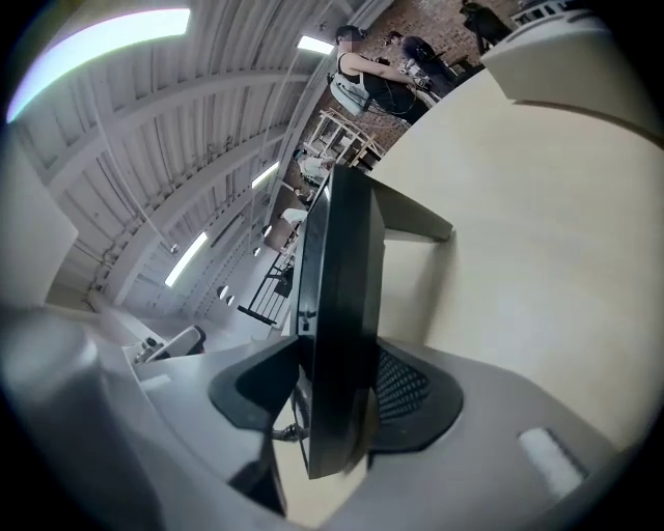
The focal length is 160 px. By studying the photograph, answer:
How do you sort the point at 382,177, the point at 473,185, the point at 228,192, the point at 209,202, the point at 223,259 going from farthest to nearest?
the point at 223,259 → the point at 228,192 → the point at 209,202 → the point at 382,177 → the point at 473,185

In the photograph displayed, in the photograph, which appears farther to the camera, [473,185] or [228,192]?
[228,192]

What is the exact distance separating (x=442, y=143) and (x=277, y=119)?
4.80 m

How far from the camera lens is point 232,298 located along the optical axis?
4397 mm

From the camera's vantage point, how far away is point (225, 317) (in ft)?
13.71

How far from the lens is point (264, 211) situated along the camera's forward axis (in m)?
5.18

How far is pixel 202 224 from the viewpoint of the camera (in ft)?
10.05

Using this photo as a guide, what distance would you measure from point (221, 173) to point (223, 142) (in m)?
0.62

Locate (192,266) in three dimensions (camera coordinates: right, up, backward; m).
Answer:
(-3.569, -0.133, -3.073)

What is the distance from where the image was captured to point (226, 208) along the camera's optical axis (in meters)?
3.82

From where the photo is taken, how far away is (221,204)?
3.43 metres

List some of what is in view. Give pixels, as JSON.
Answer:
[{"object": "telephone", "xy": [343, 259]}]

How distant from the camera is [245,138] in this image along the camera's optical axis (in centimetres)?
257.7

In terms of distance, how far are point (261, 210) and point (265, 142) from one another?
268.8cm

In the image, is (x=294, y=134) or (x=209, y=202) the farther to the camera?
(x=294, y=134)

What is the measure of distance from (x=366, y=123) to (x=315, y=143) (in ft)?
4.73

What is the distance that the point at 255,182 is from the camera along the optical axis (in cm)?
333.3

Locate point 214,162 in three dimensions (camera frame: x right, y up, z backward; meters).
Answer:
(-2.241, 1.815, -2.153)
